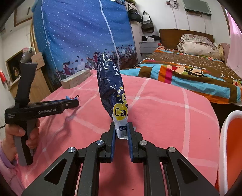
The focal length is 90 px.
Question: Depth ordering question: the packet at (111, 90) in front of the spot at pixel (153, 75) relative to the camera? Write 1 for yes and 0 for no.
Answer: 1

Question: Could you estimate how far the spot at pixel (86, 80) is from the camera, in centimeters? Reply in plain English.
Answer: The distance from the camera to the spot at pixel (86, 80) is 34.2 cm.

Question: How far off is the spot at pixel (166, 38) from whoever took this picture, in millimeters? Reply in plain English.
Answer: Looking through the camera, the spot at pixel (166, 38) is about 1617 mm away.

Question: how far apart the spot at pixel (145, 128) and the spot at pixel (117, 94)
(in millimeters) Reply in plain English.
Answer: The distance separating the spot at pixel (145, 128) and the spot at pixel (117, 94) is roughly 62 mm.

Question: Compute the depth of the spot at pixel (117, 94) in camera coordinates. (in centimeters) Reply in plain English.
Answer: The distance between the lens and the spot at pixel (117, 94) is 11.5 cm.

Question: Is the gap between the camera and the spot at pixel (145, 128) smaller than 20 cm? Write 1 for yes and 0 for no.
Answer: 1

